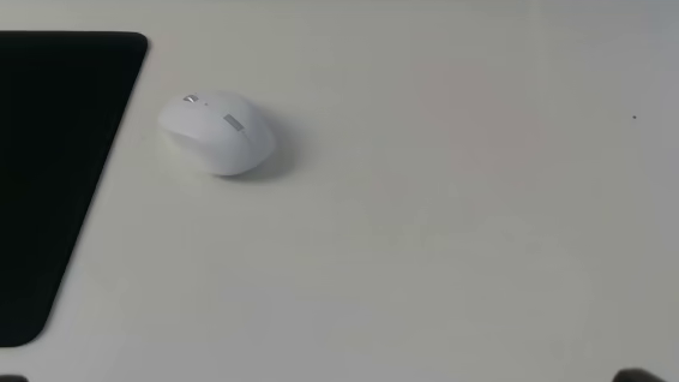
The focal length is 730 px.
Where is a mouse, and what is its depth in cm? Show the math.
Pixel: (217, 131)
Edges: (190, 159), (248, 100)
Size in pixels = sqrt((248 - 190)^2 + (159 - 100)^2) = 83 px
Real size ≈ 6.0 cm
Distance = focal length * real size / size in pixels = 730 * 6.0 / 83 = 52.8 cm
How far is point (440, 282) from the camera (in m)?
0.45
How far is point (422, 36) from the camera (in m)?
0.61
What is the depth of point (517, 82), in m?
0.57
